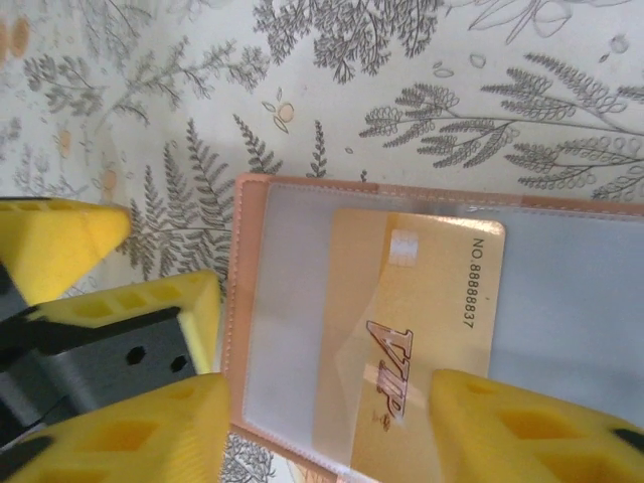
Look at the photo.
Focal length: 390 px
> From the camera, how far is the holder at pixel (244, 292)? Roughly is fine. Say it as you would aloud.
one hundred fifty-eight millimetres
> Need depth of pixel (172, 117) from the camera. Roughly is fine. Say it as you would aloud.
one hundred ninety-two millimetres
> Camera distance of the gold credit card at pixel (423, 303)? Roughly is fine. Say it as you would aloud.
one hundred nineteen millimetres
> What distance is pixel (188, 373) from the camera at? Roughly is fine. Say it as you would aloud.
one hundred thirty-four millimetres
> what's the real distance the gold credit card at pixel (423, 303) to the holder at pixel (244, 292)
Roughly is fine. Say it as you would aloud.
seventy-three millimetres
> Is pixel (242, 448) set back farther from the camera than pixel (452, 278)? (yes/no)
yes
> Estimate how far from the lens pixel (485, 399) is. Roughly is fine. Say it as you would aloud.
seventy-four millimetres
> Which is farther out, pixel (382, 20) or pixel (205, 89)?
pixel (205, 89)
